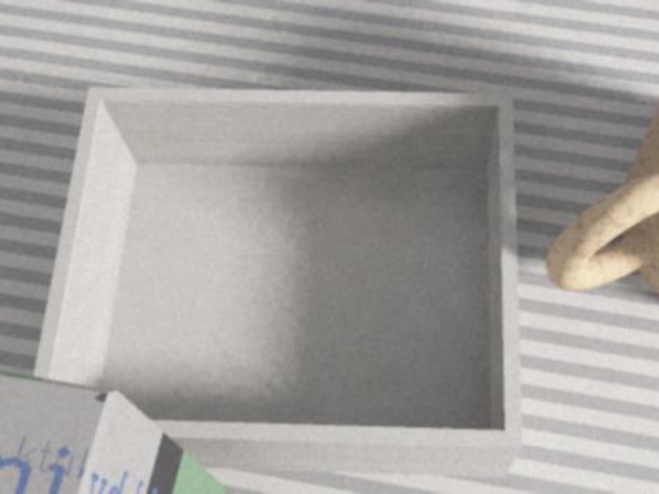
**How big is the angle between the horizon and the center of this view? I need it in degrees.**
About 66 degrees.

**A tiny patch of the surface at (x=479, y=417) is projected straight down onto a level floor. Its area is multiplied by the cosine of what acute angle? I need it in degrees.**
About 0 degrees.

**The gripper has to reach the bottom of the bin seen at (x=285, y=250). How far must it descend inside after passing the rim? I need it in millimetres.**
About 40 millimetres.

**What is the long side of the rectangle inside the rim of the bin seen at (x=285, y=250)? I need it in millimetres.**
About 119 millimetres.

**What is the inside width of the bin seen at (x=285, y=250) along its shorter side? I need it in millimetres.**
About 96 millimetres.

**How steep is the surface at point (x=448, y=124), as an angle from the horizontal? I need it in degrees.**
About 90 degrees.

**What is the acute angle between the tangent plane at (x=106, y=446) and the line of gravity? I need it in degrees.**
About 1 degree.

